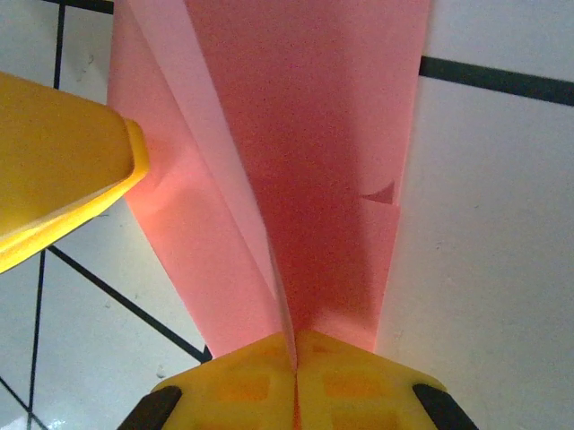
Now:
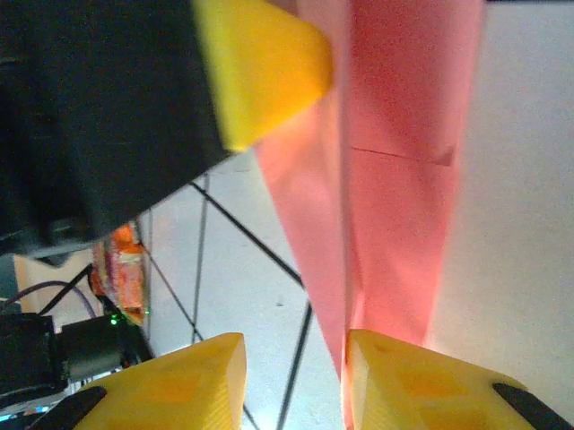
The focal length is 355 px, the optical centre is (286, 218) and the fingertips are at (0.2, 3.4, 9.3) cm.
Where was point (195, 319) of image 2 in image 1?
[30, 403]
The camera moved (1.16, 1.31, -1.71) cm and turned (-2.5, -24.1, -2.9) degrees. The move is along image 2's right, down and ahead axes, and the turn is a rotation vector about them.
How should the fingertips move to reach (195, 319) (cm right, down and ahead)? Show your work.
Same point in image 1: (30, 403)
Lens distortion: small
Without the rotation = (30, 403) rotated by (2.5, 24.1, 2.9) degrees = (209, 346)
Shift in y = 346 − 319 = 27 px
Pixels from centre = 346 − 218 = 128 px
Depth = (focal length × move down − pixels from centre × move ahead) ÷ shift = (355 × 1.31 − 128 × (-1.71)) ÷ 27 = (465.05 − (-218.88)) ÷ 27 = 683.93 ÷ 27 = 25.3 cm
Right of the camera = (x − centre x) × depth ÷ focal length = (195 − 286) × 25.3 ÷ 355 = -6.5 cm
Down from the camera = (y − centre y) × depth ÷ focal length = (319 − 218) × 25.3 ÷ 355 = 7.2 cm
Offset = (right, down, depth) − fingertips = (-6.5, 7.2, 25.3) − (0.2, 3.4, 9.3) = (-6.7, 3.8, 16.0) cm
If I closed now, would that point be between the fingertips? no
